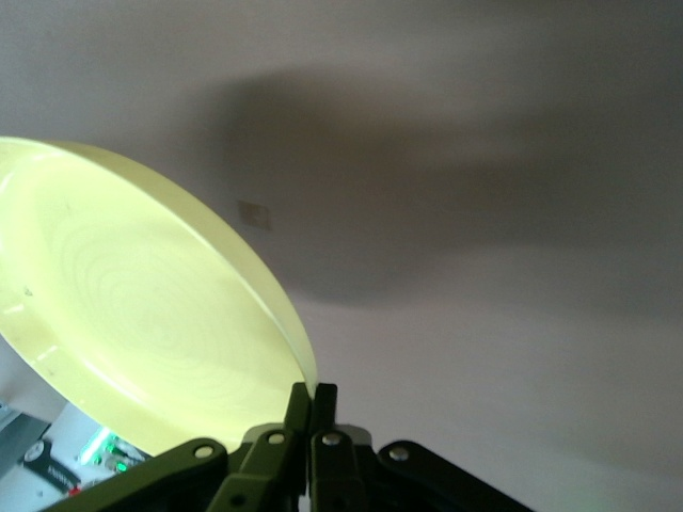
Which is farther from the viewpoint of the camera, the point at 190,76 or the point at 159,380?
the point at 190,76

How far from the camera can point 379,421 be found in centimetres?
44.3

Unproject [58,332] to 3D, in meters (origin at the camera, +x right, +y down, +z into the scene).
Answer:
(-0.144, 0.038, 0.206)

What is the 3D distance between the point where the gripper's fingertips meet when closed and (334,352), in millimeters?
239

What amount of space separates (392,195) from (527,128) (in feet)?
0.296

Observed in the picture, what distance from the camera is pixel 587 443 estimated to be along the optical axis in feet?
1.107

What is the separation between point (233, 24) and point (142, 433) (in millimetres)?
236

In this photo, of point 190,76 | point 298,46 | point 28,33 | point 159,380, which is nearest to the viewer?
point 159,380

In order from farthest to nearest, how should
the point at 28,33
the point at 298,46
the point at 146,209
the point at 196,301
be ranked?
the point at 28,33, the point at 298,46, the point at 196,301, the point at 146,209

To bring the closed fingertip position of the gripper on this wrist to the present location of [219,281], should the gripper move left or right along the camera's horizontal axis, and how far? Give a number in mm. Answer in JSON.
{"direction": "left", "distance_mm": 35}

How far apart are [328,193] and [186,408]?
0.531 ft

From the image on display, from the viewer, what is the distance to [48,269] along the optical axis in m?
0.186

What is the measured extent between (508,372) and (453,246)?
124 millimetres

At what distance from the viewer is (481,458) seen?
0.410 meters

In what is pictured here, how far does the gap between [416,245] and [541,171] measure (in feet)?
0.308

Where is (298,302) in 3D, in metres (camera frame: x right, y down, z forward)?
(-0.042, 0.041, 0.377)

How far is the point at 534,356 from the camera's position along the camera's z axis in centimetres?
30.5

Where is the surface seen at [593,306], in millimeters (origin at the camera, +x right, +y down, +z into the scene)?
(158, 31, 260)

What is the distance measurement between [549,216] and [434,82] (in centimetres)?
10.0

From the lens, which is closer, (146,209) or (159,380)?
(146,209)

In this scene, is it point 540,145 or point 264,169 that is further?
point 264,169

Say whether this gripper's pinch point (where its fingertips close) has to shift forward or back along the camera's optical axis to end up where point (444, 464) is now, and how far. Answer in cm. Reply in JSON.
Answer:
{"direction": "back", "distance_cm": 5.9}

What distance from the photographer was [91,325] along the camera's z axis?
7.92 inches

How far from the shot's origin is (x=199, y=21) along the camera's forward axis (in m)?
0.251

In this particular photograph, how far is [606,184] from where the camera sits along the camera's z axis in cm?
21.5

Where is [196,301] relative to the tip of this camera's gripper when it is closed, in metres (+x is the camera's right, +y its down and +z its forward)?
(-0.048, -0.042, 0.001)

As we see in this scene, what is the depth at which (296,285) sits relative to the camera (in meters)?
0.364
